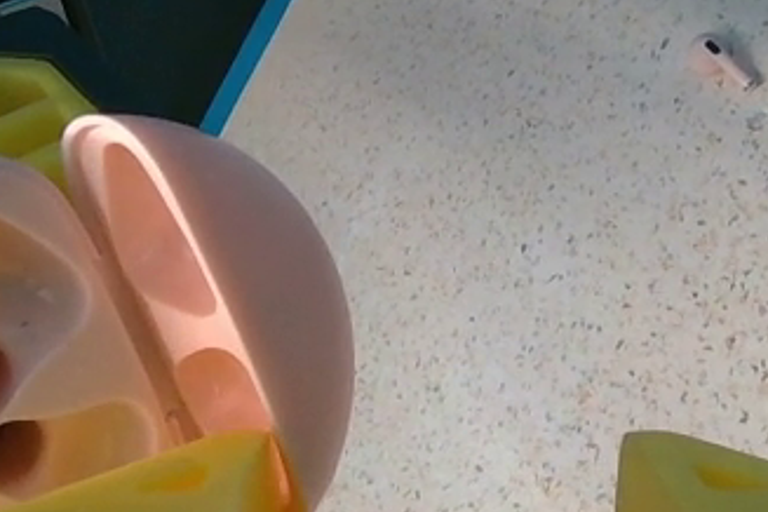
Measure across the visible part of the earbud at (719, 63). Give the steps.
Real size ≈ 2.4 cm
Endpoints: (697, 37), (738, 86)
Size in pixels = √((738 − 697)² + (86 − 37)²) = 64 px
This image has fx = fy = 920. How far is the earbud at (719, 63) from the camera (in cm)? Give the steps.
Distance from the camera = focal length × real size / size in pixels = 920 × 2.4 / 64 = 34.5 cm
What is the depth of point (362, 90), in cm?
56.8
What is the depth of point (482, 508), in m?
0.36
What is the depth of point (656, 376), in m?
0.32
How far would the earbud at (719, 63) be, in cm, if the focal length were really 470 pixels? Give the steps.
Distance from the camera = focal length × real size / size in pixels = 470 × 2.4 / 64 = 17.6 cm
